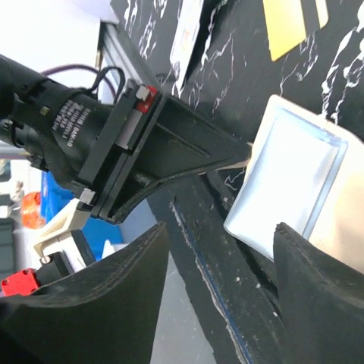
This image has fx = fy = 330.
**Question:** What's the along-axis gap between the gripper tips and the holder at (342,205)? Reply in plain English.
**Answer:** Close to 1.2 inches.

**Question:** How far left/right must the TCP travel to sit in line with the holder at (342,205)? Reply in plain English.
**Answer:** 2.8 inches right or so.

